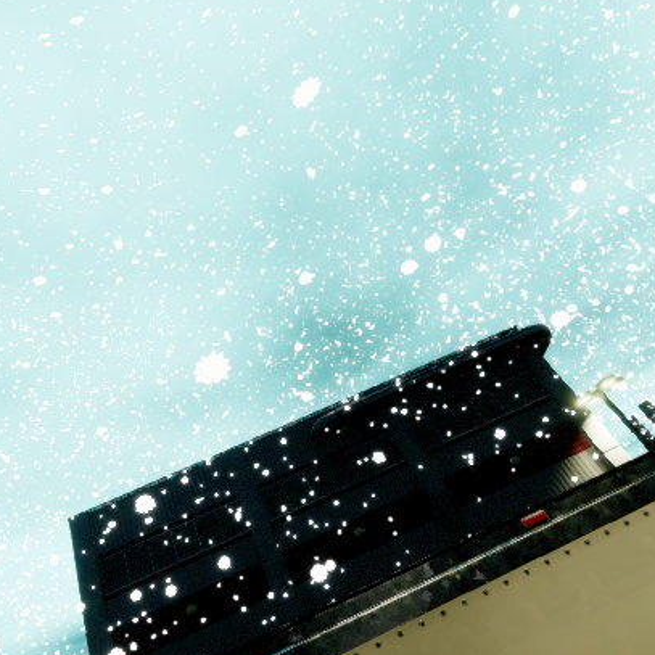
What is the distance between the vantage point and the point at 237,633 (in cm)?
2079

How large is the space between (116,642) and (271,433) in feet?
37.0

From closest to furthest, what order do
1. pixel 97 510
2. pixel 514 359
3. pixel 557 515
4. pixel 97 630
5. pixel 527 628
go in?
pixel 527 628 < pixel 557 515 < pixel 97 630 < pixel 97 510 < pixel 514 359

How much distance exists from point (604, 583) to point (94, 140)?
947cm

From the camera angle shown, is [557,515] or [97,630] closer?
[557,515]

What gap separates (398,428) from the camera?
25.7 m

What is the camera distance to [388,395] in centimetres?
2553

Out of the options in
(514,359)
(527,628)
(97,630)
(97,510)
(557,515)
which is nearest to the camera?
(527,628)

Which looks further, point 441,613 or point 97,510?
point 97,510

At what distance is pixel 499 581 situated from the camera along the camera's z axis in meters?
2.69

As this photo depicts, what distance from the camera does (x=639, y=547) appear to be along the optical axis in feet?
9.09

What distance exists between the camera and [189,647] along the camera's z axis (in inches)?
808

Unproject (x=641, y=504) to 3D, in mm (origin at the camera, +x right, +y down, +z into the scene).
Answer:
(1636, 955, 2886)

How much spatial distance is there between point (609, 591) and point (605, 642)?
0.24 meters

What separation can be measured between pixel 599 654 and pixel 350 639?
1.15 metres

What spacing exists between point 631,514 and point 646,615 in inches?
19.1

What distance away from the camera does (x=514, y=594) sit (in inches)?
105

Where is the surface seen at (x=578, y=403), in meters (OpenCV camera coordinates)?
(11.53, 3.70, 25.32)

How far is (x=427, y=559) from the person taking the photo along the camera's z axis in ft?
9.02

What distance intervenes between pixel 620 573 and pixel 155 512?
24.6 metres

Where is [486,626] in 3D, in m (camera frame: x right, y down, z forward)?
(0.76, 1.48, 2.57)

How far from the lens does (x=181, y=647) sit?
20.5m

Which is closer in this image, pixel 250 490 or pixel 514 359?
pixel 250 490
